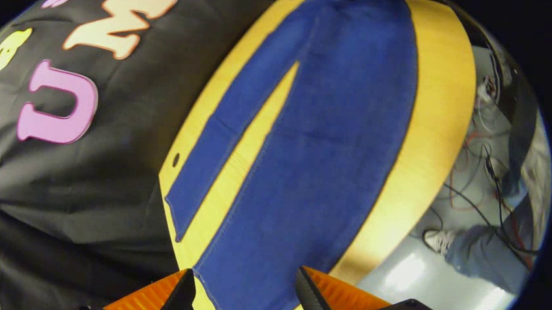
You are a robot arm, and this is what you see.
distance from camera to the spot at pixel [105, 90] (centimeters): 56.5
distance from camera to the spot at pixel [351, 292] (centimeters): 8.9
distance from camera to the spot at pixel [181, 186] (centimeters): 56.2
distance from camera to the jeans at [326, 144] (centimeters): 26.9
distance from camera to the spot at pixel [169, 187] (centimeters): 64.9
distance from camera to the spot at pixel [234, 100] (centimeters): 52.8
